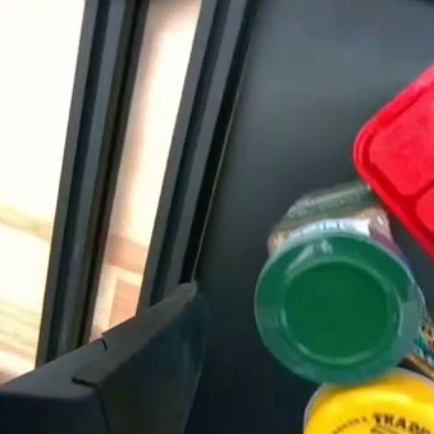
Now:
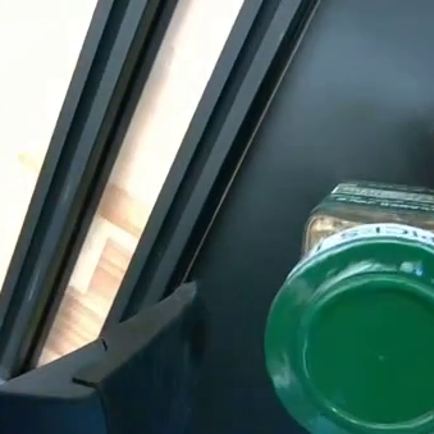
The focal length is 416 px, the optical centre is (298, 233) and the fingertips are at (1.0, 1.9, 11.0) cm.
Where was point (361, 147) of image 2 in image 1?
[305, 167]
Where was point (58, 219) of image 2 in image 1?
[74, 271]
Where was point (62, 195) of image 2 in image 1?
[74, 249]
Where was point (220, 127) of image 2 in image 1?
[190, 165]
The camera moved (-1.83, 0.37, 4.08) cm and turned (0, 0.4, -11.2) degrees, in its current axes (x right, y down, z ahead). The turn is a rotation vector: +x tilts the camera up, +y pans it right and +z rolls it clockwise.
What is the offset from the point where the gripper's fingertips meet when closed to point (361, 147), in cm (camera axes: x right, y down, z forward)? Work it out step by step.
In image 1: (305, 167)
Lens distortion: small
With the camera's turn undone = (305, 167) rotated by (0, -0.4, 11.2) degrees = (315, 169)
Disparity in x = 315 - 361 = -46 px
Pixels from centre = 315 - 298 = 17 px
Depth = (focal length × move right - pixels from centre × move ahead) / disparity = (416 × (-1.83) - 17 × 4.08) / (-46) = (-761.28 - 69.36) / (-46) = -830.64 / (-46) = 18.1 cm
Right of the camera = (x - centre x) × depth / focal length = (361 - 298) × 18.1 / 416 = 2.7 cm
Down from the camera = (y - centre y) × depth / focal length = (147 - 233) × 18.1 / 416 = -3.7 cm
Offset = (right, down, depth) - fingertips = (2.7, -3.7, 18.1) - (1.0, 1.9, 11.0) = (1.7, -5.6, 7.1) cm
Between the fingers? no
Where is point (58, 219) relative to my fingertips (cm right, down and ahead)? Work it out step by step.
In image 1: (74, 271)
Lens distortion: small
With the camera's turn undone = (74, 271) rotated by (0, -0.4, 11.2) degrees = (67, 226)
Disparity in x = 67 - 58 = 9 px, too small to triangulate
Estimated depth ≈ 19.4 cm
Right of the camera = (x - centre x) × depth / focal length = (58 - 298) × 19.4 / 416 = -11.2 cm
Down from the camera = (y - centre y) × depth / focal length = (219 - 233) × 19.4 / 416 = -0.7 cm
Offset = (right, down, depth) - fingertips = (-11.2, -0.7, 19.4) - (1.0, 1.9, 11.0) = (-12.2, -2.6, 8.4) cm
Between the fingers? no
